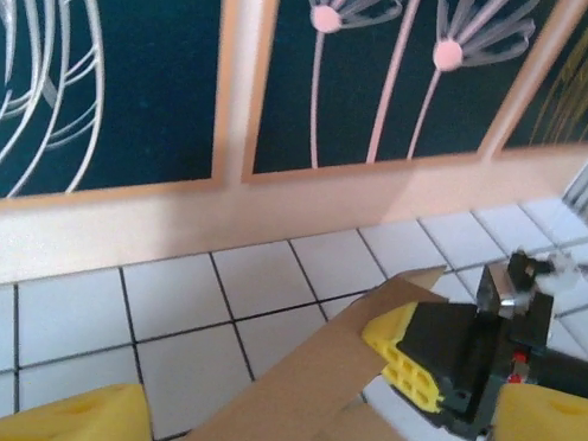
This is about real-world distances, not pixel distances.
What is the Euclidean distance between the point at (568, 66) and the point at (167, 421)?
59.0cm
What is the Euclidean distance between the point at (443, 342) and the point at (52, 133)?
33.8cm
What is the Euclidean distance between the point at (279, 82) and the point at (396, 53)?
12.0cm
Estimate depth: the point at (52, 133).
38.8cm
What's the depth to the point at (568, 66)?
55.4cm
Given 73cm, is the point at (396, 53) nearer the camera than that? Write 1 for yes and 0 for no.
1
